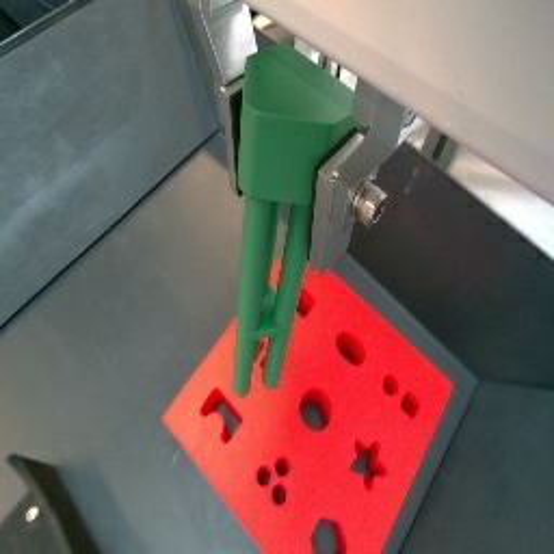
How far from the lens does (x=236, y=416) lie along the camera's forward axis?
38.9 centimetres

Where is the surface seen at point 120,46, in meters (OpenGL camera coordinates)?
(-0.223, 0.256, -0.495)

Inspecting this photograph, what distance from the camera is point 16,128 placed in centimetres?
44.0

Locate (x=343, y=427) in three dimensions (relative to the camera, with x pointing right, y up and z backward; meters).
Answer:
(0.077, -0.120, -0.359)

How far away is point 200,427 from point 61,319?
9.56 inches

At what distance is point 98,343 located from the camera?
17.42 inches

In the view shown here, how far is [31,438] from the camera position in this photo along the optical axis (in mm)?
398

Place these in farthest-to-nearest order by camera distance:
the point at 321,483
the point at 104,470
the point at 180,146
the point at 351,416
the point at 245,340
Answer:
the point at 180,146
the point at 104,470
the point at 351,416
the point at 321,483
the point at 245,340

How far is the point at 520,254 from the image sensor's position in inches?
13.44

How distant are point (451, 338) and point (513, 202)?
164mm

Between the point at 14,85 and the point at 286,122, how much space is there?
49.2cm

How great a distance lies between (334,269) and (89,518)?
0.377 m

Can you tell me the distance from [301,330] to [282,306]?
22.8 centimetres

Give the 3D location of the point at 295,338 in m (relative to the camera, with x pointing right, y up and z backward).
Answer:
(0.029, -0.054, -0.395)

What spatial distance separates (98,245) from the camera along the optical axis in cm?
49.8

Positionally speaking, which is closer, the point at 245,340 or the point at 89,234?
the point at 245,340

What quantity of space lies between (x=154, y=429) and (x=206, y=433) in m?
0.088

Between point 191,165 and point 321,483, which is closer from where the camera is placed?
point 321,483

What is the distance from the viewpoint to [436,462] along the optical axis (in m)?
0.393

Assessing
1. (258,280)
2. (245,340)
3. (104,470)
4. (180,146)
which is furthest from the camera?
(180,146)

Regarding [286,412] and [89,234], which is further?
[89,234]

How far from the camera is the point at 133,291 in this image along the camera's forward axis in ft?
1.546

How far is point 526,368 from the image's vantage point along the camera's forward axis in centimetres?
38.2
